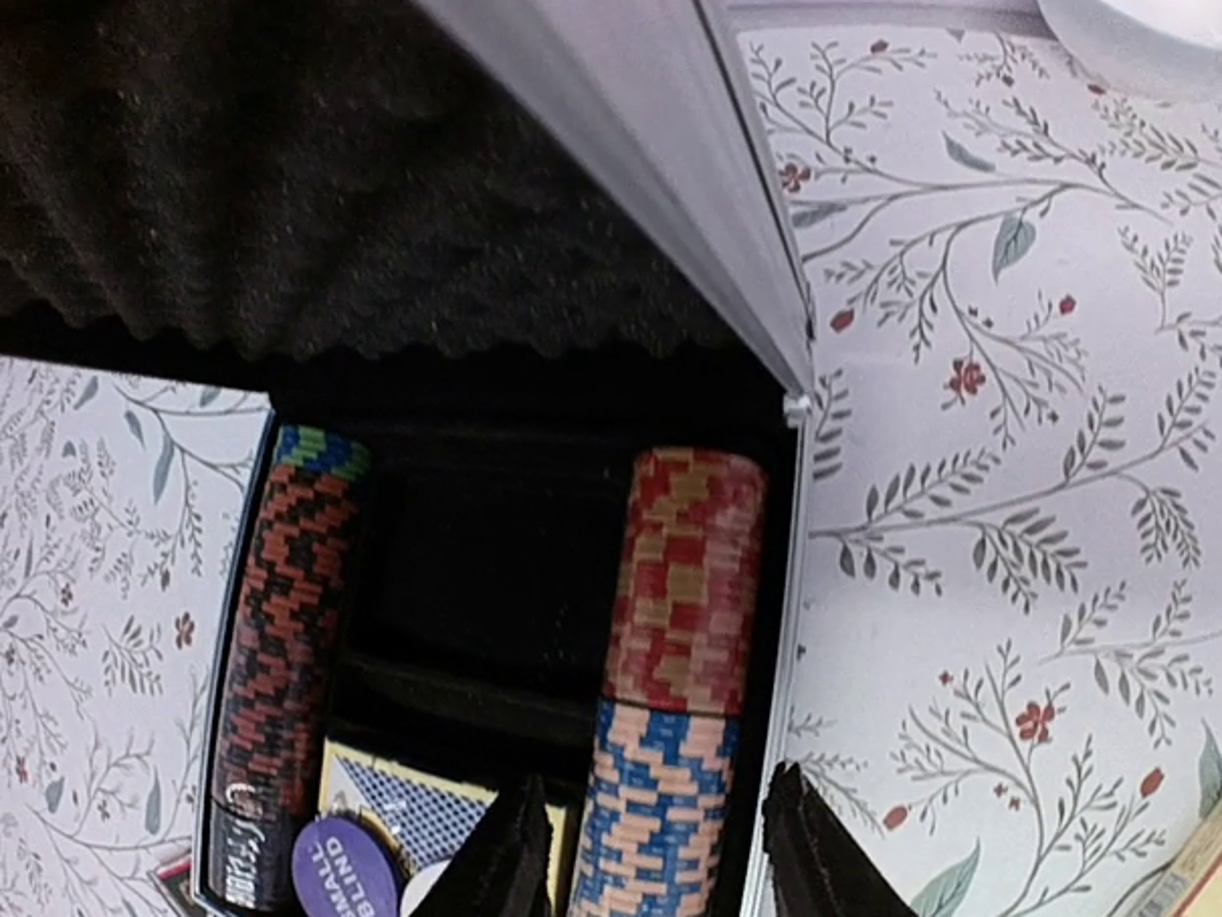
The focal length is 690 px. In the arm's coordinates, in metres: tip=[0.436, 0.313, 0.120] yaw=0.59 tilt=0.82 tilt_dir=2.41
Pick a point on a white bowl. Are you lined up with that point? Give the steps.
White bowl: pixel (1180, 37)
Going straight down, the gripper lands at: (732, 758)
Offset right in the picture ≈ 0.186 m
Offset up in the picture ≈ 0.208 m
Picture right, in the arm's axes = (cos(yaw), sin(yaw)) = (cos(0.59), sin(0.59)) = (0.831, 0.556)
Picture up, in the arm's axes = (-sin(yaw), cos(yaw)) = (-0.556, 0.831)
Move = offset right × picture right + offset up × picture up = 0.186 × (0.831, 0.556) + 0.208 × (-0.556, 0.831) = (0.039, 0.276) m
New position = tip + move = (0.436, 0.313) + (0.039, 0.276) = (0.475, 0.589) m
Distance to move = √(0.039² + 0.276²) = 0.279 m
Lined up (within 0.02 m)? 0.279 ≥ 0.02, so no
